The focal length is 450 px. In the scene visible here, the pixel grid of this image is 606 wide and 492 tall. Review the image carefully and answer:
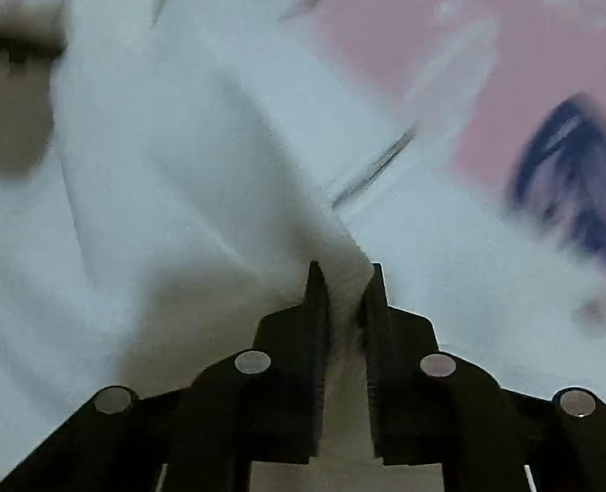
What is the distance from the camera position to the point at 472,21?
0.262m

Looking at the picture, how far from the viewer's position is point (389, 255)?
222mm

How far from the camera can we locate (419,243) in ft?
0.739

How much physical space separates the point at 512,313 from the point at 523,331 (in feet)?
0.036

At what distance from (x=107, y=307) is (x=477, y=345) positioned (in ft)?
0.605

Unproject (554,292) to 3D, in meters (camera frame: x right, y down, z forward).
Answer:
(0.131, 0.029, 0.213)

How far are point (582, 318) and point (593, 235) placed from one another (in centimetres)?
5.0

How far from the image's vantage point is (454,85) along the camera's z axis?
0.824 feet

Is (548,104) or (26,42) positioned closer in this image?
(26,42)

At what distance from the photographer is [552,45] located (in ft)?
0.831

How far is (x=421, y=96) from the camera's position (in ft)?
0.822

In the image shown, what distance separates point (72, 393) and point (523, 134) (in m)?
0.294

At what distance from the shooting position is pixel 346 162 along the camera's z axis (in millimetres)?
231

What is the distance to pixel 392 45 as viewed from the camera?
0.261 m

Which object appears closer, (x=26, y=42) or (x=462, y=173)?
(x=26, y=42)

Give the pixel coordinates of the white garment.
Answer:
(166, 179)

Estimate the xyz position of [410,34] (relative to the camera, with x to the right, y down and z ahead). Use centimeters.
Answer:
(6.8, -13.4, 26.2)
